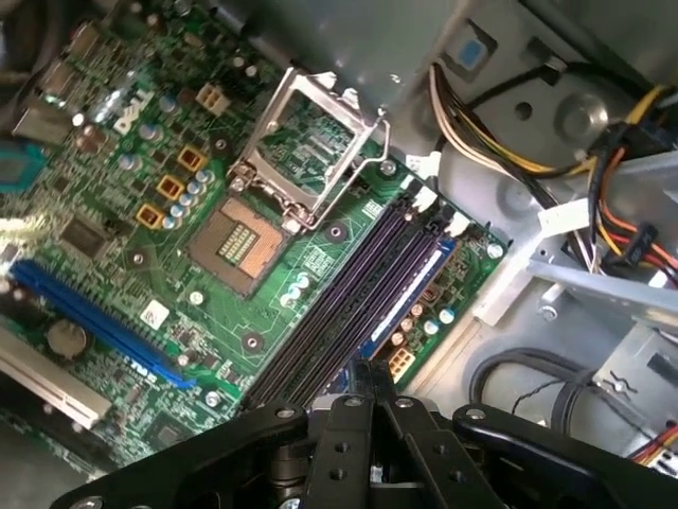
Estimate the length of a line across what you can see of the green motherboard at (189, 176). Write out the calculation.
True size: about 19.8 cm
Opposite edges: (52, 361), (272, 65)
Apparent size = sqrt((272 - 52)^2 + (361 - 65)^2) = 369 px
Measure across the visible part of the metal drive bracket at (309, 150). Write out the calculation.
True size: about 6.0 cm
Opposite edges: (275, 199), (347, 99)
Apparent size = sqrt((347 - 275)^2 + (199 - 99)^2) = 123 px
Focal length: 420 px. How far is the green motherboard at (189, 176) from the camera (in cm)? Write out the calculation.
Distance from the camera = focal length * true size / apparent size = 420 * 19.8 / 369 = 22.5 cm
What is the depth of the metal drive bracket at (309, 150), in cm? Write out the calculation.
Distance from the camera = focal length * true size / apparent size = 420 * 6.0 / 123 = 20.5 cm
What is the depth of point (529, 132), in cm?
22.9
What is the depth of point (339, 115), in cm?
19.4
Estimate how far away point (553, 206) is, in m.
0.219
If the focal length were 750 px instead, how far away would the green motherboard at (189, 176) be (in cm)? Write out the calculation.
Distance from the camera = focal length * true size / apparent size = 750 * 19.8 / 369 = 40.2 cm
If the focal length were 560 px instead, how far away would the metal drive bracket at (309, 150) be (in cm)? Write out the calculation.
Distance from the camera = focal length * true size / apparent size = 560 * 6.0 / 123 = 27.3 cm
